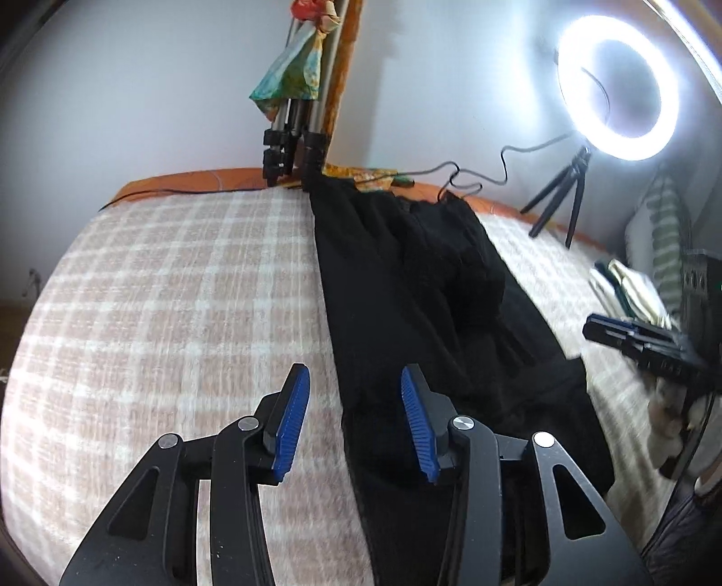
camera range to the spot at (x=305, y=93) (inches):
9.3
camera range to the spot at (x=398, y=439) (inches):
5.6
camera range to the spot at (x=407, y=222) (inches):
10.7
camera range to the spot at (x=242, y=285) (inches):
7.9
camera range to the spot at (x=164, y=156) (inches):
11.1
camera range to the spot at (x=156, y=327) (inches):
6.5
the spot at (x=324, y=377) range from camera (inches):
6.6
